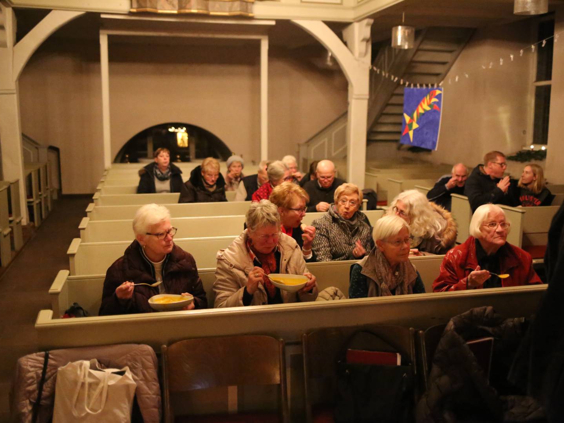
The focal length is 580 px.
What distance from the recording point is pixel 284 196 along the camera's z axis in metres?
3.47

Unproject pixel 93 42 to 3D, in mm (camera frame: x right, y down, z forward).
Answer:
(-3429, -3074, 10588)

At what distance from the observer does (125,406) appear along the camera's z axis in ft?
7.33

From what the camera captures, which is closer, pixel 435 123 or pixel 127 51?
pixel 435 123

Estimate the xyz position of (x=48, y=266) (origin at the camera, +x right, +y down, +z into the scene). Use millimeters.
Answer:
(-2578, 613, 6447)

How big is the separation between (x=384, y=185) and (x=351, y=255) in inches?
173

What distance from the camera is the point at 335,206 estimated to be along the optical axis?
391 cm

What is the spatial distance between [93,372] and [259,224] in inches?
40.3

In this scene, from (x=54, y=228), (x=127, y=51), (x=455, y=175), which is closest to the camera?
(x=455, y=175)

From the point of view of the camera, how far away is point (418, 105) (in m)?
6.70

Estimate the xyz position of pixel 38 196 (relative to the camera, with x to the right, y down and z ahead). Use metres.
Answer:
(-3.70, -0.23, 8.84)

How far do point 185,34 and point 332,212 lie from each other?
18.7 feet

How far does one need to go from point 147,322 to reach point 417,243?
2.13m

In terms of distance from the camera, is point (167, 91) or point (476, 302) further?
point (167, 91)

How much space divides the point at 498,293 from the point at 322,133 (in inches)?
341

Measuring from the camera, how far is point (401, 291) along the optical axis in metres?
2.90

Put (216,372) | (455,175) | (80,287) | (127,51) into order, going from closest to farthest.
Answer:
(216,372) < (80,287) < (455,175) < (127,51)

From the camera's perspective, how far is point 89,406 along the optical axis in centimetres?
220

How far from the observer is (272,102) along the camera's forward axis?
1139 centimetres

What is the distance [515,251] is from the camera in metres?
3.22

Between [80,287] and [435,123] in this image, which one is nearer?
[80,287]

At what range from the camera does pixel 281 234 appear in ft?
10.1

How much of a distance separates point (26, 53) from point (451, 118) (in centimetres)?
657
